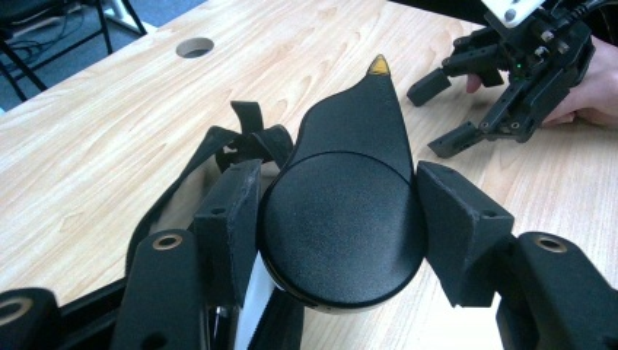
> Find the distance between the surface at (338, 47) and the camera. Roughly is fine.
406 mm.
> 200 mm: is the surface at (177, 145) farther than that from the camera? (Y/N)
Y.
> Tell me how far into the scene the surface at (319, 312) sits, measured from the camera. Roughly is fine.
213 mm.
